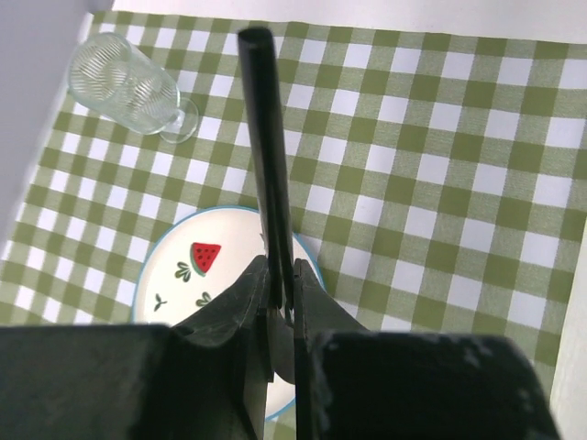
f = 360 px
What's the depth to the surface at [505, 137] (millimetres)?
It's roughly 310 mm from the lens.
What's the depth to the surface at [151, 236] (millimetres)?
It's roughly 398 mm from the lens.
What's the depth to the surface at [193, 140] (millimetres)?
It's roughly 400 mm from the lens.
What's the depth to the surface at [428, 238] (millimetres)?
It's roughly 317 mm from the lens.
